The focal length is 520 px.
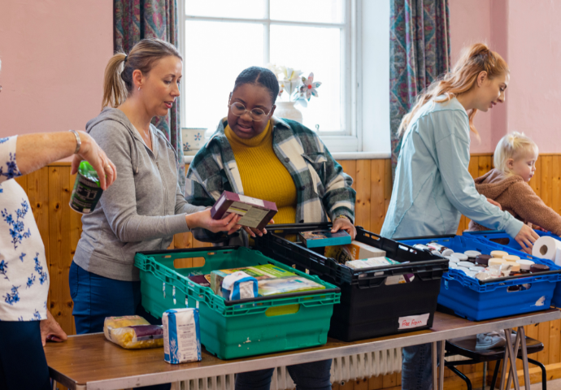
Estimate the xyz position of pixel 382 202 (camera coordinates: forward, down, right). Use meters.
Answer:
(3.11, 0.05, 0.61)

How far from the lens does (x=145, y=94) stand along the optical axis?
5.29ft

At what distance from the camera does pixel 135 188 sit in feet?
5.07

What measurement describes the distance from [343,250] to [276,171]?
1.23 feet

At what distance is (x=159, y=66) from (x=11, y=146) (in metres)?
0.72

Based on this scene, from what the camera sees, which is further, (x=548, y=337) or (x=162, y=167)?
(x=548, y=337)

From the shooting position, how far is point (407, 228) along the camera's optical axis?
85.5 inches

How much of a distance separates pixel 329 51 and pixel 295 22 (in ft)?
0.98

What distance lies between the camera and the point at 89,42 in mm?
2393

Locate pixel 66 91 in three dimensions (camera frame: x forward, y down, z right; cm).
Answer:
(238, -48, -99)

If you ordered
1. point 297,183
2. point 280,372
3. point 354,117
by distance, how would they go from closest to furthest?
point 297,183, point 280,372, point 354,117

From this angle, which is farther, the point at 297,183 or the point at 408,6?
the point at 408,6

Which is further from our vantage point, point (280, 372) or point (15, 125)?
point (280, 372)

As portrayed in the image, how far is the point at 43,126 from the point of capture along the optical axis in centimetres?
236

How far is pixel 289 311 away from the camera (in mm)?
1245

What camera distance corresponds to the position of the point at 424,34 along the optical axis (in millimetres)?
3055

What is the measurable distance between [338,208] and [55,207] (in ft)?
4.42

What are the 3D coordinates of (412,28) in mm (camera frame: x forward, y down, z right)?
(2982, -958, 761)

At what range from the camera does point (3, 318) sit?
1.11m

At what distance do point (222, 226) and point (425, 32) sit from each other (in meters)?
2.17

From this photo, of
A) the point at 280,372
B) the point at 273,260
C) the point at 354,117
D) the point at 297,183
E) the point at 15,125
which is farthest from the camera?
the point at 354,117

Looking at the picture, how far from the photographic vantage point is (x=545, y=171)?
3480 mm

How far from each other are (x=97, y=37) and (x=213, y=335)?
173 cm
